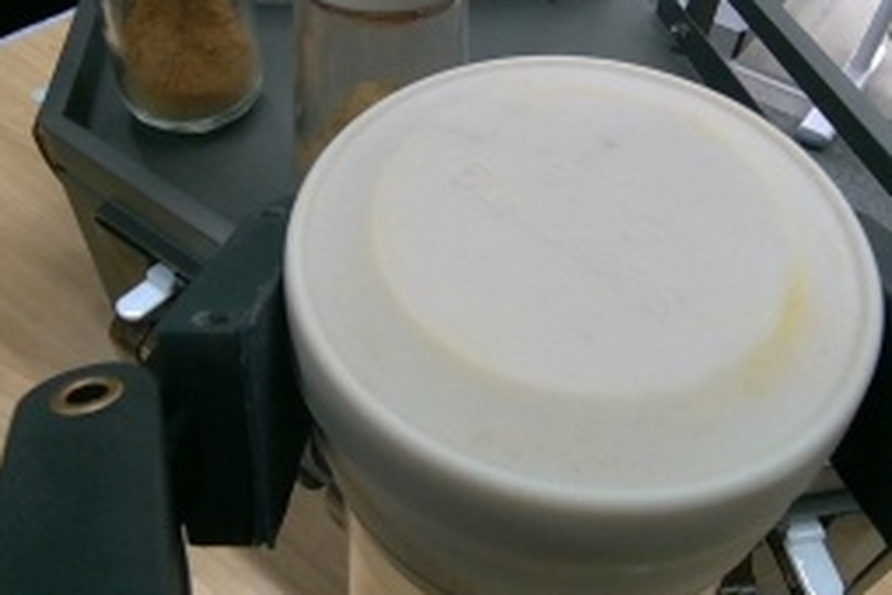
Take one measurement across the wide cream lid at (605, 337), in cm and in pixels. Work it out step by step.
Real size ≈ 5.2 cm
Edges: (292, 337), (879, 337)
Size in the image = 879 - 292 = 587 px
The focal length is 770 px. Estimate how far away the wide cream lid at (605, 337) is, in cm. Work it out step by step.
Distance = focal length · real size / size in the image = 770 · 5.2 / 587 = 6.8 cm
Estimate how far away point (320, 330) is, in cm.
6.6
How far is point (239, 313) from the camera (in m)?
0.07
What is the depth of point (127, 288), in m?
0.31
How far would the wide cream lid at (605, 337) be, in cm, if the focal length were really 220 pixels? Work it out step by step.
Distance = focal length · real size / size in the image = 220 · 5.2 / 587 = 1.9 cm
